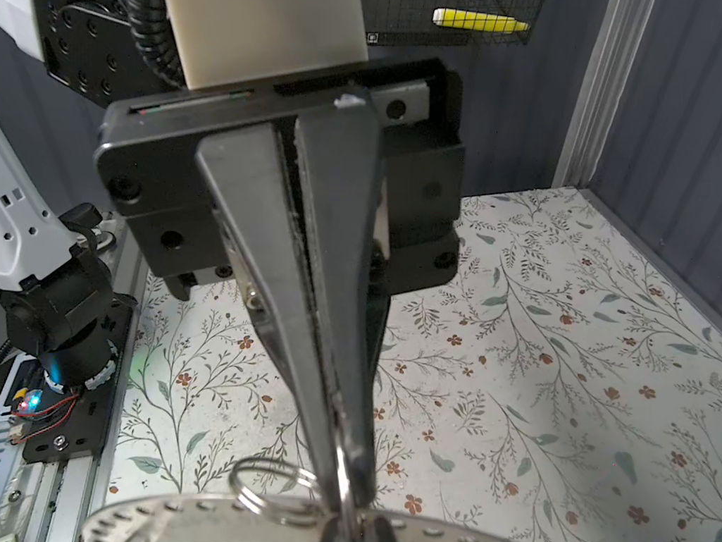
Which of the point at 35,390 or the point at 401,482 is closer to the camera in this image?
the point at 401,482

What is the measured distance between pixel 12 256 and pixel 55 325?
0.066 m

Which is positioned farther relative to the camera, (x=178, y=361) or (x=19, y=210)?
(x=178, y=361)

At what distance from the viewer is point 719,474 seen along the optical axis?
1.481ft

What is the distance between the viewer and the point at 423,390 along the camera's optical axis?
51.8cm

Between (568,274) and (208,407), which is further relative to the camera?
(568,274)

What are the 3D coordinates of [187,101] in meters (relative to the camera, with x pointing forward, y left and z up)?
(0.132, 0.048, 0.044)

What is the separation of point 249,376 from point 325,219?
1.482 ft

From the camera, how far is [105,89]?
22.1 centimetres

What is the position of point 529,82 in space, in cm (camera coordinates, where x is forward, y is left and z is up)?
(76.1, -26.9, 28.3)

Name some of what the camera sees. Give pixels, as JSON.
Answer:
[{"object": "small split ring", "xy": [273, 485]}, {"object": "keyring", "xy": [185, 526]}]

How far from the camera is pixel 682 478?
0.449 m

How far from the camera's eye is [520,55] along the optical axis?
73.4 cm

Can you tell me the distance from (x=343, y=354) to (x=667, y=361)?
591mm

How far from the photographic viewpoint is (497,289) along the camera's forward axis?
64.1cm

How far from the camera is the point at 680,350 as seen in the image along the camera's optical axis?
56.5cm

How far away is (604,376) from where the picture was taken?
0.535 meters

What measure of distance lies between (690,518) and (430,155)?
459 millimetres
